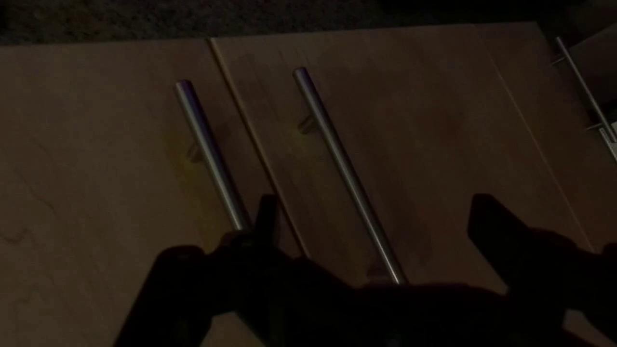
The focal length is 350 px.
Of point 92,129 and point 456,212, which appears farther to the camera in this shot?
point 456,212

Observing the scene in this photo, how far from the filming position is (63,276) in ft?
0.56

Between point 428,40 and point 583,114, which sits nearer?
point 428,40

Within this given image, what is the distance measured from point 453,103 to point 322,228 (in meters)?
0.25

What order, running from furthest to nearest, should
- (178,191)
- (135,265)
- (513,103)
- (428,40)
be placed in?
(513,103), (428,40), (178,191), (135,265)

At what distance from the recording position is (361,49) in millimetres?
352

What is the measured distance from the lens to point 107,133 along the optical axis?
0.20m

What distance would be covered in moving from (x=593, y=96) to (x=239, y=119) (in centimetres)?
62.5

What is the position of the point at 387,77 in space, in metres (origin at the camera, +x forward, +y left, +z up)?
(0.360, -0.078, 0.098)

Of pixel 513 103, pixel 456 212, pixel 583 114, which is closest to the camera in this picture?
pixel 456 212

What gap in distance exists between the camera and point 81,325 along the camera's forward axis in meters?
0.17

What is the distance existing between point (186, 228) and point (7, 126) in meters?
0.10

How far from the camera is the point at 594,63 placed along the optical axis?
46.41 inches

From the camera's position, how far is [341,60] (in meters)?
0.33

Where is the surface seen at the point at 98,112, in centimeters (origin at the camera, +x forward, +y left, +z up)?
(20.5, 12.3, 3.6)

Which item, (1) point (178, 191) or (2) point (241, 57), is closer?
(1) point (178, 191)

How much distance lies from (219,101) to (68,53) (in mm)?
90

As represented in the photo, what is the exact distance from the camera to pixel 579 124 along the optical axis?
591 millimetres

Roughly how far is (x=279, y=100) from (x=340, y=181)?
0.261 ft

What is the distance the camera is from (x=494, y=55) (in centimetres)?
50.7

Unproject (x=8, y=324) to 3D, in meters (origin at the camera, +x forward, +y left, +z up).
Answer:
(0.157, 0.134, -0.066)

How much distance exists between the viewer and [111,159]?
200 mm

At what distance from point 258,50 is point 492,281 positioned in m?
0.30
